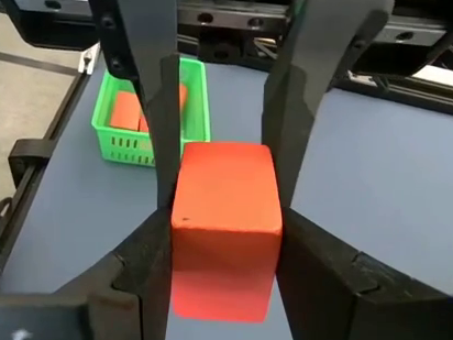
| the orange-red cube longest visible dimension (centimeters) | 5.5 |
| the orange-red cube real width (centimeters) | 2.8 |
